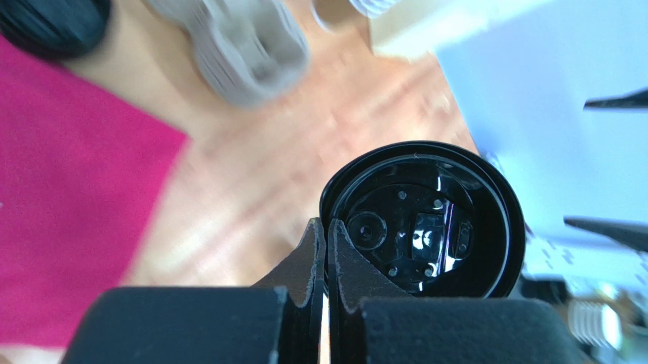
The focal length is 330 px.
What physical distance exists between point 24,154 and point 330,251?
0.335 meters

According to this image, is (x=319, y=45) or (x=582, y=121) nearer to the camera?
(x=319, y=45)

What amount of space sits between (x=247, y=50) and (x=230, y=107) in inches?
3.11

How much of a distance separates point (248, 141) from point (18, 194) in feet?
0.781

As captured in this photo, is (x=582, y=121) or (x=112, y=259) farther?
(x=582, y=121)

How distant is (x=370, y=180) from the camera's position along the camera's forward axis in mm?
155

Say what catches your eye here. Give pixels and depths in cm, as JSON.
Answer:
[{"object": "lid", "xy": [423, 219], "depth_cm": 15.8}]

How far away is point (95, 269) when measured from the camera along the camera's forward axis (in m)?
0.318

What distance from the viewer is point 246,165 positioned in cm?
43.9

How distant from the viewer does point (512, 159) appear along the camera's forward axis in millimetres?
817

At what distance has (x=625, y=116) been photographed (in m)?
0.622

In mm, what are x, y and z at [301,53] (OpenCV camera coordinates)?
(-31, -155, 387)

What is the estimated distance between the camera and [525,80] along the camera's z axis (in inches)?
26.64

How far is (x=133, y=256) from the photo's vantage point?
34.2 cm

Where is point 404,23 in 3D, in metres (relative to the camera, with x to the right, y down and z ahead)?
(0.123, -0.264, 0.534)

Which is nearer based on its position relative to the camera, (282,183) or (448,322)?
(448,322)

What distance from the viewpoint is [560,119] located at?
0.694 metres

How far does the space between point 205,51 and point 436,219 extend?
0.304m
